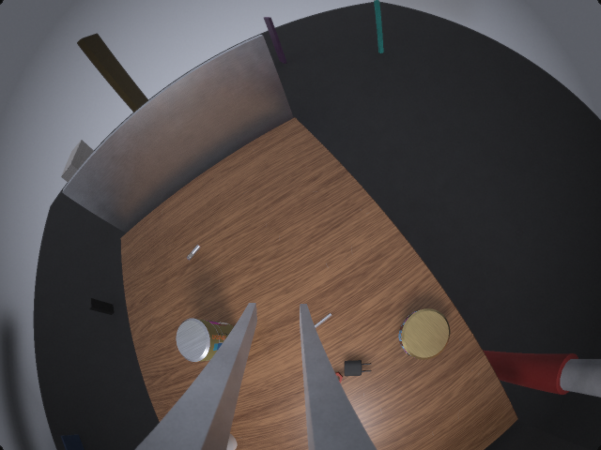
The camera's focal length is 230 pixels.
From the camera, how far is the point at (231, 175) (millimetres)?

594 mm

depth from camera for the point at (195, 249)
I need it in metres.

0.508 m

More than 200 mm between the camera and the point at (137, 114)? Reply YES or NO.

YES

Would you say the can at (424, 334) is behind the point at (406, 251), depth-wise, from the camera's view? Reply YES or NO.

NO

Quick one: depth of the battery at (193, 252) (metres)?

0.507 m

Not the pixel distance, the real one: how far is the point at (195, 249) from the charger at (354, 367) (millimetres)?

421 mm

